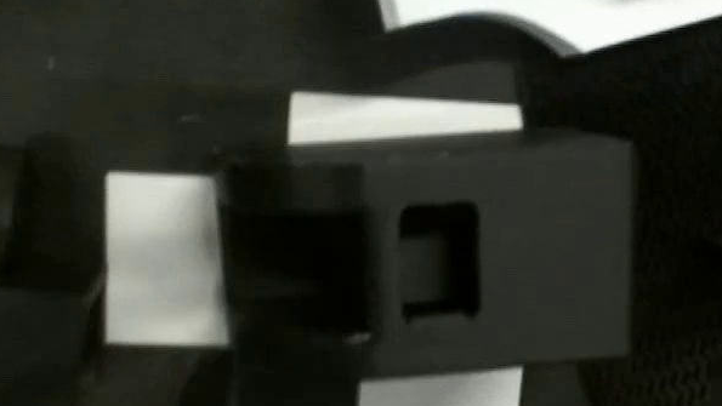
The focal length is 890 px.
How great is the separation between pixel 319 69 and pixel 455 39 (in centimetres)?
3.3

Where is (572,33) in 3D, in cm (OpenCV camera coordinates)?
(4.7, -3.8, 20.8)

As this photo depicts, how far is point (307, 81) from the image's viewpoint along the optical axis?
207mm

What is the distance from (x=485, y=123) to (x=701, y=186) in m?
0.058

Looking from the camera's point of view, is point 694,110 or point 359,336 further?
point 694,110

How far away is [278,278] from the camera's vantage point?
195mm

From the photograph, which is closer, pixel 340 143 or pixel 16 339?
pixel 16 339

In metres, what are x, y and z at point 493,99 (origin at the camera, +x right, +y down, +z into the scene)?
(0.031, -0.024, 0.216)

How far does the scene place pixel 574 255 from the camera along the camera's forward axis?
0.176 metres

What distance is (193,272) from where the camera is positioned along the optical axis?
0.691ft

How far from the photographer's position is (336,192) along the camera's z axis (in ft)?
0.553

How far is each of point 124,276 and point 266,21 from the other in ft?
0.224

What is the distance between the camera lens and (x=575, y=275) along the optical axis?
0.177 meters

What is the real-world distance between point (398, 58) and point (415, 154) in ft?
0.145

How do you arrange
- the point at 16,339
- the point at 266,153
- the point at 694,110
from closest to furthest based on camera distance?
the point at 16,339, the point at 266,153, the point at 694,110

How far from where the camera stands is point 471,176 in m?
0.170

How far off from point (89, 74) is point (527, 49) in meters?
0.101

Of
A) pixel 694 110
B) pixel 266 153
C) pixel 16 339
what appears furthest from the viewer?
pixel 694 110

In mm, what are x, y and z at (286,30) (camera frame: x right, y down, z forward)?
(-17, -39, 204)

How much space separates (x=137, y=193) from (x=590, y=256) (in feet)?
0.334

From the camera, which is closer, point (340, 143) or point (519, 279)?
point (519, 279)

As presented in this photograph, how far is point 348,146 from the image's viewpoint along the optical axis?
19.7 cm

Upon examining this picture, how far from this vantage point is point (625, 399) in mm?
233
